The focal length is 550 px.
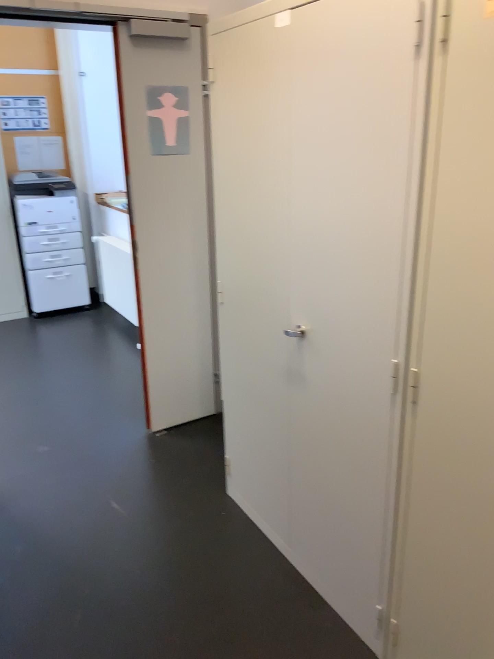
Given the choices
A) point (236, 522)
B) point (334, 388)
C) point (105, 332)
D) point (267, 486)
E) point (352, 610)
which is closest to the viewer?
point (334, 388)

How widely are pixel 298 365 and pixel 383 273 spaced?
0.51 metres

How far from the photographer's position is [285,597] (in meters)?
1.91

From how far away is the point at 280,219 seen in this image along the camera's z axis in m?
1.69

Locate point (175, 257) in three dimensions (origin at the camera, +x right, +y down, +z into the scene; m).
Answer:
(-0.36, -0.33, 2.81)

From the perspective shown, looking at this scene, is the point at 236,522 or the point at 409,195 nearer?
the point at 409,195

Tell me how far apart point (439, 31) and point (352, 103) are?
11.0 inches

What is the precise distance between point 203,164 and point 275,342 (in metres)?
1.27

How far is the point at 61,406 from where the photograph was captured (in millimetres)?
3295

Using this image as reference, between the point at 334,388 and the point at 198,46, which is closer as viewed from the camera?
the point at 334,388

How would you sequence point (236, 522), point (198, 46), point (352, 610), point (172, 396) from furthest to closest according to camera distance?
point (172, 396)
point (198, 46)
point (236, 522)
point (352, 610)

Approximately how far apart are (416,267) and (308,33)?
681 millimetres

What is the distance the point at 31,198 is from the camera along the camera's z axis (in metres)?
4.77

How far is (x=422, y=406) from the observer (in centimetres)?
133

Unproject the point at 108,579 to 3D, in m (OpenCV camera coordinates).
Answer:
(-0.51, 0.94, 2.01)

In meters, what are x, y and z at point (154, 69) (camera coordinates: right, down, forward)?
(-0.41, -1.14, 2.47)

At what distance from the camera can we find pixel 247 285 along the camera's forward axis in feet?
6.40

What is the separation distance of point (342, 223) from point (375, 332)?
298mm

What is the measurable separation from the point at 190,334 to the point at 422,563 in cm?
183

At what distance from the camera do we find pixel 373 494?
1.56m

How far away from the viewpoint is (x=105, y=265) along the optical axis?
4570 mm

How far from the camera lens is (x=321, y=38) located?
4.52 ft

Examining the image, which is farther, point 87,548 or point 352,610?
point 87,548
